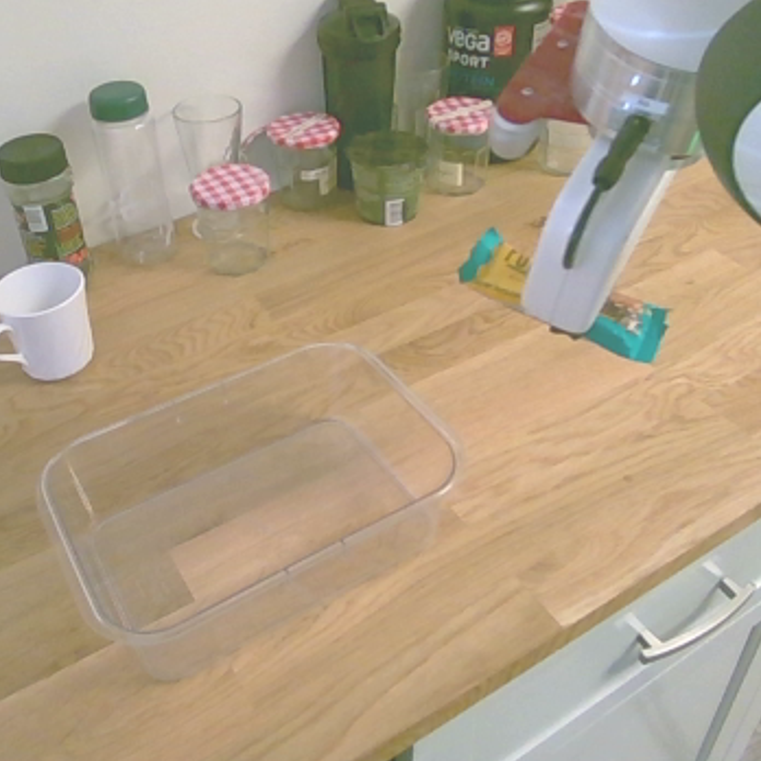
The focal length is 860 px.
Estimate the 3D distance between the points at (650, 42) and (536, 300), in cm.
12.4
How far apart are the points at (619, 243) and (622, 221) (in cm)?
1.1
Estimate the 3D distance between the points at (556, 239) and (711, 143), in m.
0.079
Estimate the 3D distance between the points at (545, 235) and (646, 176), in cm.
5.1
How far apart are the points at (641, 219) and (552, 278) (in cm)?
5.8
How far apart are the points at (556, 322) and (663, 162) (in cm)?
8.7
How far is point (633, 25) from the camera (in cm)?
35.0
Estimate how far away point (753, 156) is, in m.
0.258
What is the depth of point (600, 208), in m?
0.372
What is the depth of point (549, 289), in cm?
39.9
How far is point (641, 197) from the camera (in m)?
0.376
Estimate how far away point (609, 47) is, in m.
0.364
